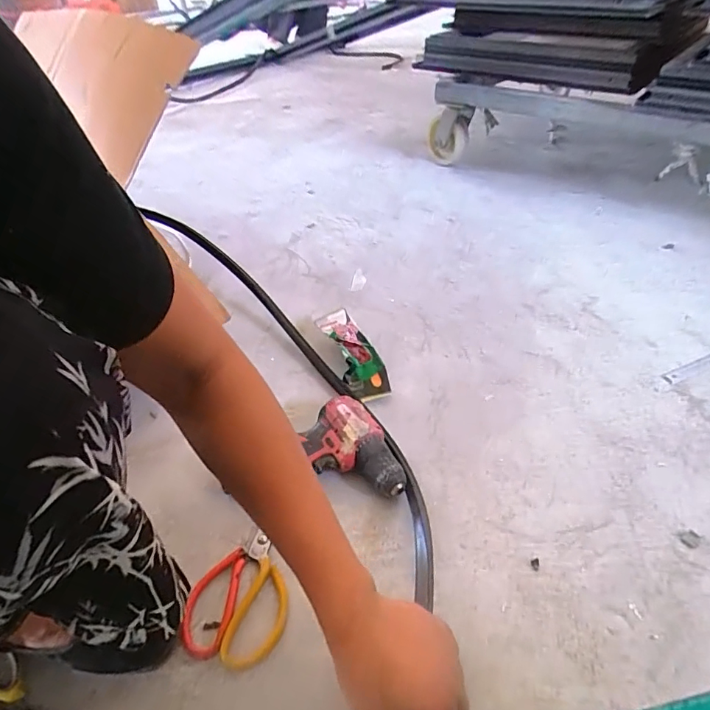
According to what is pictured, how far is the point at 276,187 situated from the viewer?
1.36 m

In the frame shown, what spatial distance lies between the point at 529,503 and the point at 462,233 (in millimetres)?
709

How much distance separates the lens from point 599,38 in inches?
43.31

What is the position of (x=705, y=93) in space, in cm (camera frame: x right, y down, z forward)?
(69.0, -51.4, 89.7)

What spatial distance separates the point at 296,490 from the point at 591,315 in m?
0.68

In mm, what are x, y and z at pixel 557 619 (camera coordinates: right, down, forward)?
(198, 260, 448)

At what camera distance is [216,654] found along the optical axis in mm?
436

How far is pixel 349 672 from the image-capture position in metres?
0.31

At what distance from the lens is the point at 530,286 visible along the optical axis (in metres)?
0.88

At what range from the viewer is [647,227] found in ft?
3.39

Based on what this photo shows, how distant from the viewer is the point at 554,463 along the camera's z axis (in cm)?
58.2

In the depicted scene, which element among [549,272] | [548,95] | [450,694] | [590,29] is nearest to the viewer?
[450,694]

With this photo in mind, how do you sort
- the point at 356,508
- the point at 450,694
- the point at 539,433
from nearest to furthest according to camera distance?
the point at 450,694
the point at 356,508
the point at 539,433

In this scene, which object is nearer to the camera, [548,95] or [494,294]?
[494,294]

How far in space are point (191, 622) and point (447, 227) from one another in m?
0.95

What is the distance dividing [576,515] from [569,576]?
76mm

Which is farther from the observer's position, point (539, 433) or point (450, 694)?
point (539, 433)

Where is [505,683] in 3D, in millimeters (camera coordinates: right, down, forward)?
(140, 304, 423)

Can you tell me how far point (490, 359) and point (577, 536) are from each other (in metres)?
0.30

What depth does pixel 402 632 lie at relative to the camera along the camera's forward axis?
1.088ft

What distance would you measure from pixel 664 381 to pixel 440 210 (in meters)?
0.67

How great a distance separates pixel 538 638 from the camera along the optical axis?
0.44 m
